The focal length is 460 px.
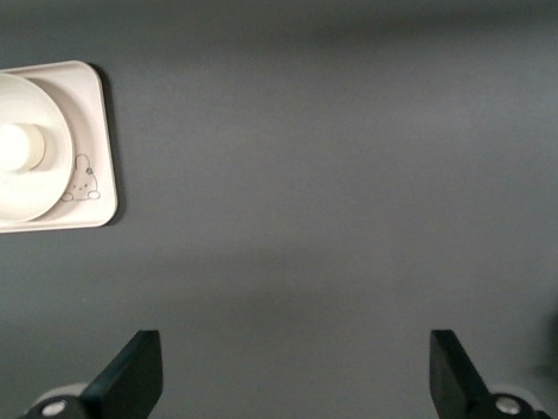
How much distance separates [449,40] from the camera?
520mm

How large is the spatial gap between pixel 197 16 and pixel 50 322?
0.484 meters

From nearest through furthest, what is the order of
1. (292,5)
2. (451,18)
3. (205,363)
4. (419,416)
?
(451,18), (292,5), (419,416), (205,363)

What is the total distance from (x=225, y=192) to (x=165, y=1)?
0.846 ft

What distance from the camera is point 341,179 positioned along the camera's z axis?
1.888ft

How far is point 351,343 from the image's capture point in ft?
2.003

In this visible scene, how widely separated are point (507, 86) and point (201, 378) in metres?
0.558

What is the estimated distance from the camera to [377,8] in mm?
532

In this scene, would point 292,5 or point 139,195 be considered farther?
point 139,195

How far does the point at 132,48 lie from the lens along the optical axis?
23.91 inches

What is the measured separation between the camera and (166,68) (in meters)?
0.601

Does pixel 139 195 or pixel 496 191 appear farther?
pixel 139 195

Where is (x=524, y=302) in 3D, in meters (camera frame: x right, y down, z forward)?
(0.306, 0.116, 0.553)

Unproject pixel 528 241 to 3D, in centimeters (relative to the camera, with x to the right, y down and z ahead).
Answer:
(30.6, 4.0, 53.9)

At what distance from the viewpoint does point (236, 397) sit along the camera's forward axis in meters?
0.660

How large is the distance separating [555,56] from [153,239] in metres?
0.557

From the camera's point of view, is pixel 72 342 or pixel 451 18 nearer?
pixel 451 18

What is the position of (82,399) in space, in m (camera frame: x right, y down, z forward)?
(-0.050, 0.048, 0.124)

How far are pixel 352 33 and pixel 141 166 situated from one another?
32.7cm

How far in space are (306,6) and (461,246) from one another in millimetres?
353

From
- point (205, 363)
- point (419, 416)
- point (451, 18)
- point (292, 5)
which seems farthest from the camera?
point (205, 363)

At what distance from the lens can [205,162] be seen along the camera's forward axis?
0.611 metres

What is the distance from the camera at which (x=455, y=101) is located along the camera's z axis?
529 mm
